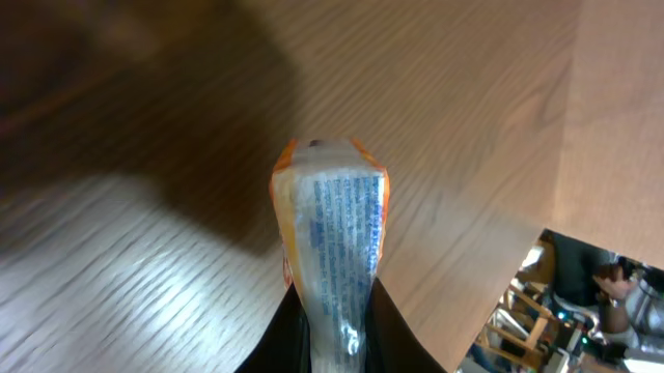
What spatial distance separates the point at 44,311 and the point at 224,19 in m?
0.100

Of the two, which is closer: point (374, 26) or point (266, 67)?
point (266, 67)

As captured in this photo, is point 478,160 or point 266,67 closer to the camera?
point 266,67

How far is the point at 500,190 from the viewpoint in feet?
1.043

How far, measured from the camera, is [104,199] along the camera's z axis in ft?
0.316

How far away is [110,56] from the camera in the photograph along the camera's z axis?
87 mm

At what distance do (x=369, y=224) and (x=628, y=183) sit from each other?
18.84 inches

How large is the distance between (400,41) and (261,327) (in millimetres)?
151

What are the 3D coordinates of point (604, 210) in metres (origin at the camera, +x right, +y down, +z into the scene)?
(0.365, 0.034, 0.441)

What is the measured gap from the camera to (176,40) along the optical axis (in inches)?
3.80

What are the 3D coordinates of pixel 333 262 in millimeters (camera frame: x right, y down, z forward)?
(1, 17, 75)

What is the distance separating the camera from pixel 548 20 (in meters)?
0.275

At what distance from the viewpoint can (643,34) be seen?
1.014 ft

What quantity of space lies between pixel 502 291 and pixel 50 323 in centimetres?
46.9

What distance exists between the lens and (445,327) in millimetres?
329

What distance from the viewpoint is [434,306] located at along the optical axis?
0.291 meters

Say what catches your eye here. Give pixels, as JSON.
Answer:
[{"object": "small orange-edged clear plastic sachet", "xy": [330, 233]}]

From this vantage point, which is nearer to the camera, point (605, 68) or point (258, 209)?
point (258, 209)
